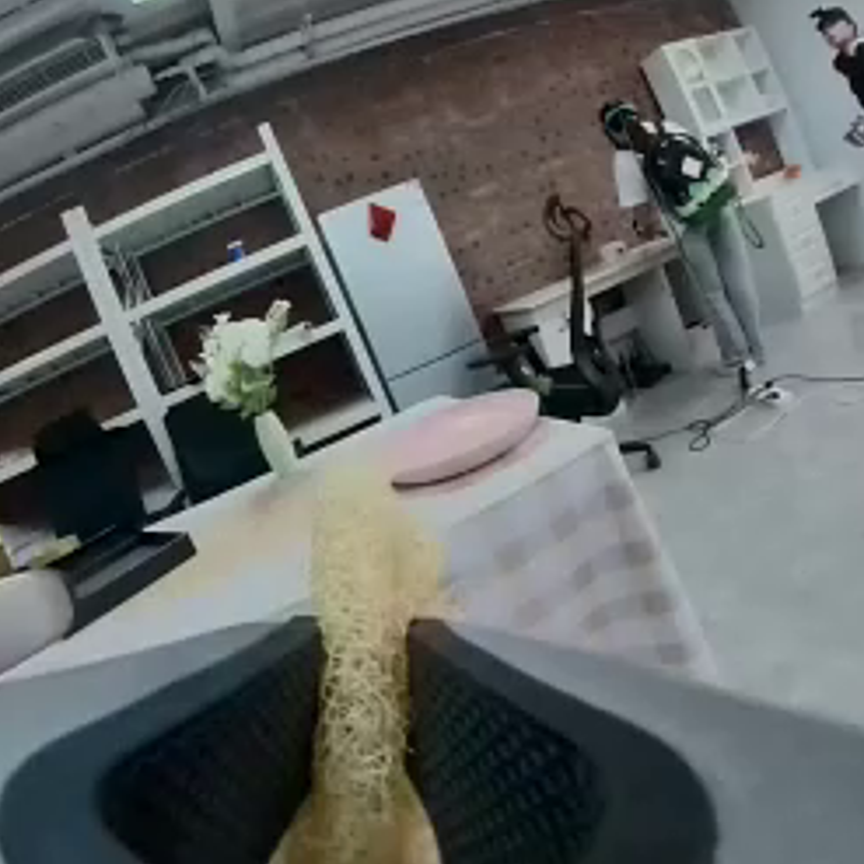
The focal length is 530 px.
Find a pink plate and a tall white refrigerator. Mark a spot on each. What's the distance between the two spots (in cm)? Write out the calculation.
Pink plate: pixel (494, 432), depth ≈ 63.5 cm
Tall white refrigerator: pixel (386, 239), depth ≈ 242.4 cm
Difference in the image plane ≈ 65.2 cm
Depth difference = 242.4 - 63.5 = 178.9 cm
Total distance = √(difference in the image plane² + depth difference²) = √(65.2² + 178.9²) = 190.4 cm
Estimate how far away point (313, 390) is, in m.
2.94
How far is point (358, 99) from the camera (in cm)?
300.1
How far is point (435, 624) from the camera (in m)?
0.10
